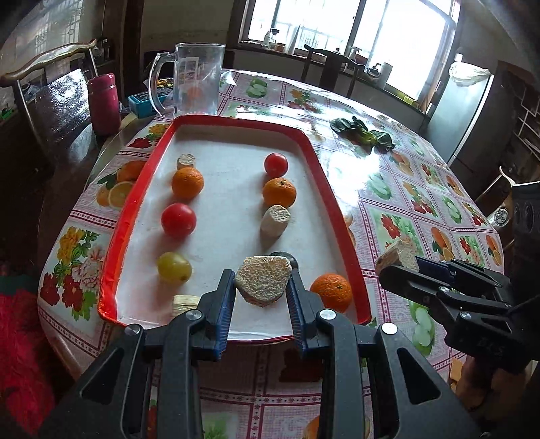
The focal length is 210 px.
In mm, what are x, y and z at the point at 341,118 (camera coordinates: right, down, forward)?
(203, -255, 441)

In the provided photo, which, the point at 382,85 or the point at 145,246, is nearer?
the point at 145,246

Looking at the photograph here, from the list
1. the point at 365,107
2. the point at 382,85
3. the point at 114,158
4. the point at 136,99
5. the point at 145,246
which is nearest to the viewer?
the point at 145,246

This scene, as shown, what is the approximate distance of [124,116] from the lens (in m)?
0.39

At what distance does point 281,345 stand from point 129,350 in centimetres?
11.9

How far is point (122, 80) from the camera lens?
1062mm

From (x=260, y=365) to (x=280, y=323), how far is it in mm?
38

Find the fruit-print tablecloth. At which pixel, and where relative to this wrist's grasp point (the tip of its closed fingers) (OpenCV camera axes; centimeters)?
(405, 209), offset (24.9, -5.4, 15.9)

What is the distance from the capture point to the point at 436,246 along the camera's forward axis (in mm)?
251

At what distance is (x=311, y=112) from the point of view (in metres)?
0.43

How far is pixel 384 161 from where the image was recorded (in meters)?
0.39

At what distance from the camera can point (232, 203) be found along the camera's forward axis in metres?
0.22

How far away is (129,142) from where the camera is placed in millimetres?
272

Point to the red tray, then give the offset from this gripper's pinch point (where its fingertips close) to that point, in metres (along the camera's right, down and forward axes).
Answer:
(115, 257), offset (-0.113, -0.007, 0.003)

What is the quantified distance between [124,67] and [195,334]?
75.23 inches

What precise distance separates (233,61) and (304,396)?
1797 mm

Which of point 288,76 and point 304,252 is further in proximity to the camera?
point 288,76

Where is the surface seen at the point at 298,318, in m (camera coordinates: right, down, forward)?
(0.017, 0.041, 0.080)

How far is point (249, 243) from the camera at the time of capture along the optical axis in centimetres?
19.2
